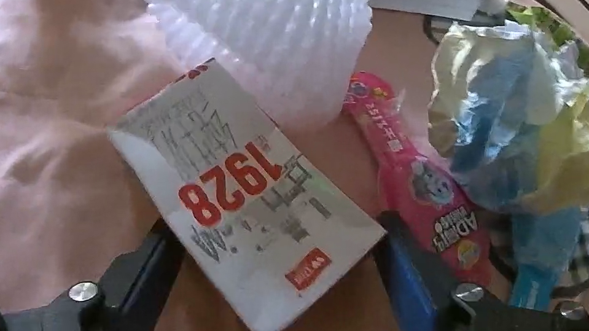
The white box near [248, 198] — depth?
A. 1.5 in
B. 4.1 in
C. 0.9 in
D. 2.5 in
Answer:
B. 4.1 in
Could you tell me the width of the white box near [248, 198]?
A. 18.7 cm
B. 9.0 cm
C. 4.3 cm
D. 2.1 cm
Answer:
C. 4.3 cm
